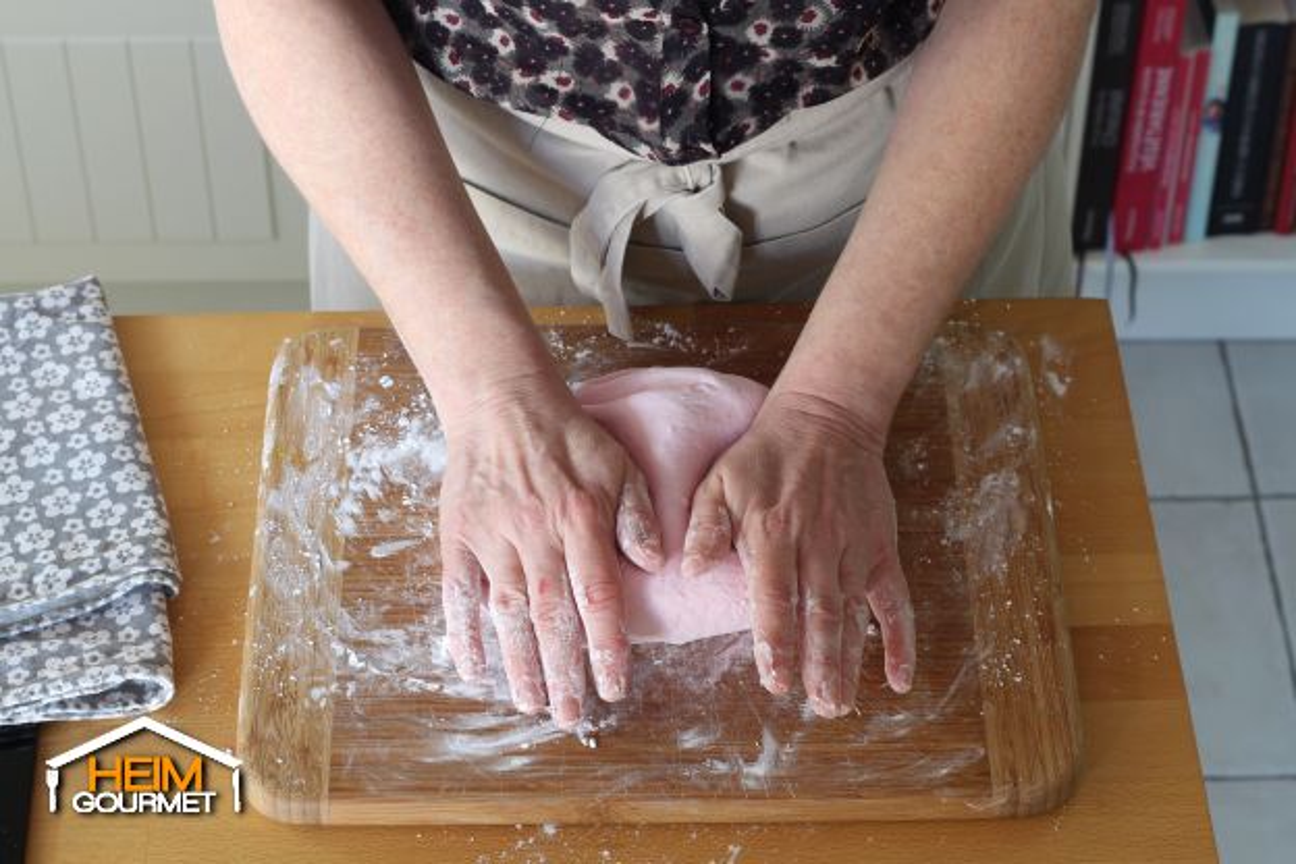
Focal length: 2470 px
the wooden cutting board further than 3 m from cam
No
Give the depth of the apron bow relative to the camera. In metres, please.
1.5 m
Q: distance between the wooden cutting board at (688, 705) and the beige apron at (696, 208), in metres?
0.3 m
